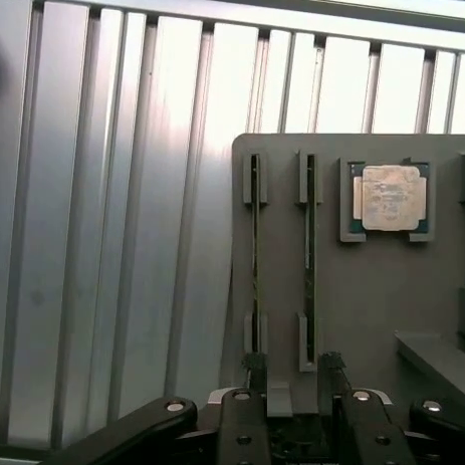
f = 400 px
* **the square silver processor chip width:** 43 mm
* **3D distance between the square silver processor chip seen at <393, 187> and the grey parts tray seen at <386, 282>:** 67 mm
